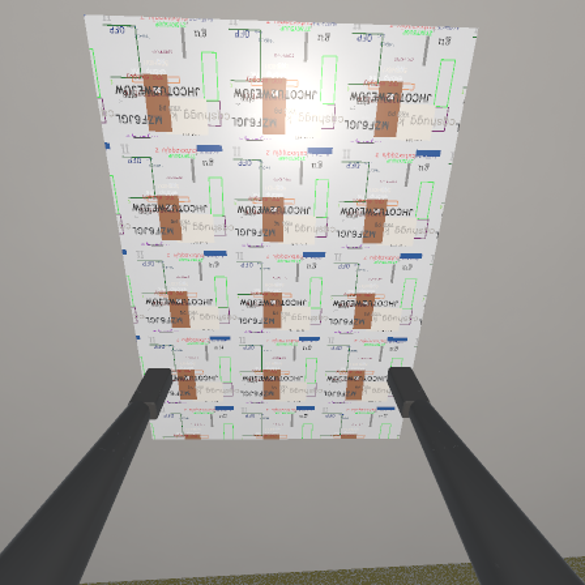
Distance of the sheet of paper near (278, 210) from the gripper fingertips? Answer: 11.6 cm
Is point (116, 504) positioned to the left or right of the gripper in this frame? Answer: Left
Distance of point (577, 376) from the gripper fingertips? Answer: 27.8 cm
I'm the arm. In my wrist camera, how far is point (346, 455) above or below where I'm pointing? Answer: Down by 17.4 cm
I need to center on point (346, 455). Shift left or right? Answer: Right
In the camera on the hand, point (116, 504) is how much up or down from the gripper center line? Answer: Down by 23.1 cm
